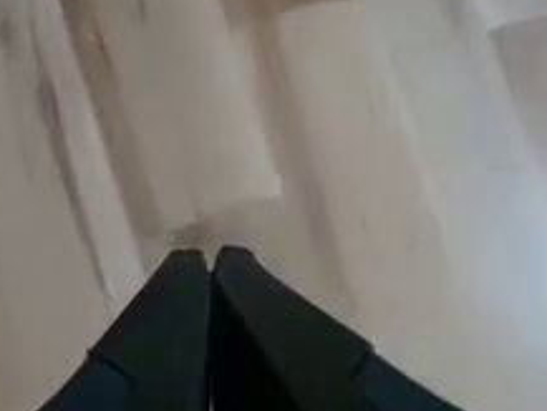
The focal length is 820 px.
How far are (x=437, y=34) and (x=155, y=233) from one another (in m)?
0.11

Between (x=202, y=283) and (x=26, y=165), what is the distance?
0.11 m

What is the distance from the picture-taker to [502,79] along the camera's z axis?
262 mm

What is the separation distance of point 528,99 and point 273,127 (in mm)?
90

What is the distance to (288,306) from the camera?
0.287 feet

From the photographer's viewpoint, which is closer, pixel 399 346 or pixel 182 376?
pixel 182 376

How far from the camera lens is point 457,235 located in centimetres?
24.2

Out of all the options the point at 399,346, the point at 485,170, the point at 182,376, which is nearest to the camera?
the point at 182,376

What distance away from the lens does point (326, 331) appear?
0.08 metres

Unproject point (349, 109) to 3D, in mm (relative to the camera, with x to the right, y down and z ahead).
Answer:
(20, -27, 232)

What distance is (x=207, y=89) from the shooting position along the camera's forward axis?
0.697 ft

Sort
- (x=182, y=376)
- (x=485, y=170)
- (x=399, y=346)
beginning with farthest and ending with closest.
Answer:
(x=485, y=170)
(x=399, y=346)
(x=182, y=376)

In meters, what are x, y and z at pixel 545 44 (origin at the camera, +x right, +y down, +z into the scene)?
(0.085, -0.052, 0.274)

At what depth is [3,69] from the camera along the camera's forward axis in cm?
18.7

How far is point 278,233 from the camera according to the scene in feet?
0.70

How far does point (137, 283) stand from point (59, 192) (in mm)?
28

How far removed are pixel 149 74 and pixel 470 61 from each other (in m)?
0.10

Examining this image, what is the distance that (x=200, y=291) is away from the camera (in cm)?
8.9

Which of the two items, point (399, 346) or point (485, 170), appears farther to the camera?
point (485, 170)

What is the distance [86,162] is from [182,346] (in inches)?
4.94

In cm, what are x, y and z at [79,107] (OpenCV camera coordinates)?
(-4.8, -2.4, 19.5)

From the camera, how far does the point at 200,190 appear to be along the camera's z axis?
0.21 meters
